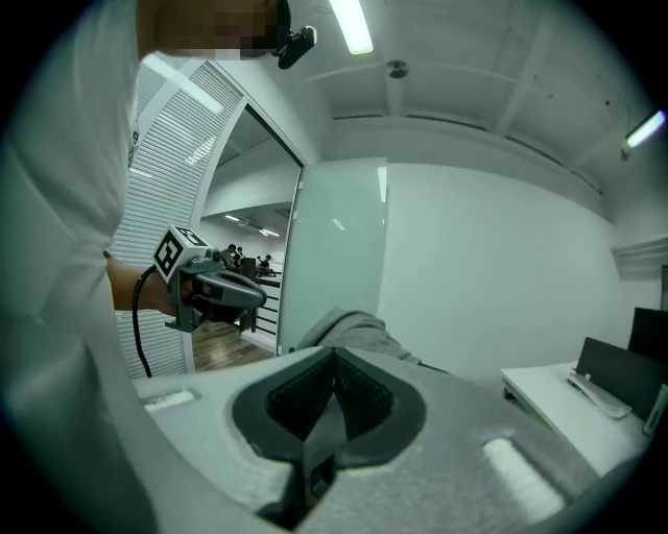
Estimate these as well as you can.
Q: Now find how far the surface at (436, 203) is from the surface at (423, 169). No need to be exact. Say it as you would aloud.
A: fifty-three centimetres
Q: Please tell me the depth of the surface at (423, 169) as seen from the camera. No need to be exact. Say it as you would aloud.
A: one hundred seventy centimetres
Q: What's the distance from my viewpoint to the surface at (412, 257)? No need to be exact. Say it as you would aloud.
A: one hundred sixty-three centimetres
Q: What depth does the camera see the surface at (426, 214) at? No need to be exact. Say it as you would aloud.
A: one hundred sixty-three centimetres
